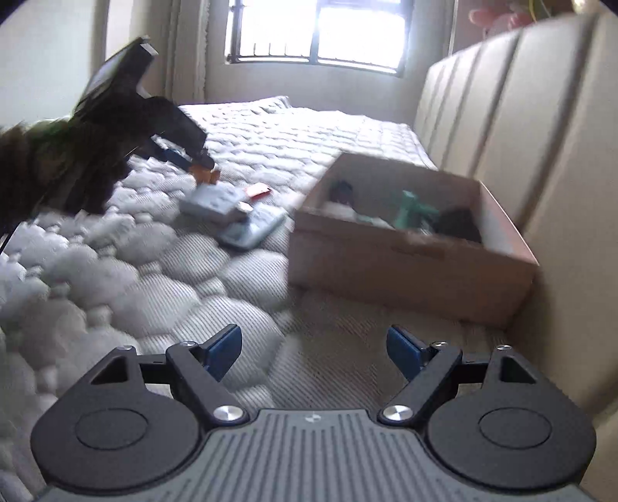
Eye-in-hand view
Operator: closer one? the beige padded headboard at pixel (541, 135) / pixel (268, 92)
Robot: the beige padded headboard at pixel (541, 135)
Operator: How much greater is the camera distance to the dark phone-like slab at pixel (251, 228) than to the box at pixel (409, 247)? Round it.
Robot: 4 inches
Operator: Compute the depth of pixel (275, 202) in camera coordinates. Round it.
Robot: 14 inches
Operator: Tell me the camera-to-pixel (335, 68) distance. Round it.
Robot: 70 inches
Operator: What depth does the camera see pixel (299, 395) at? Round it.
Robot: 6 inches
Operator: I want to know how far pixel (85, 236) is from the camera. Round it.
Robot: 10 inches
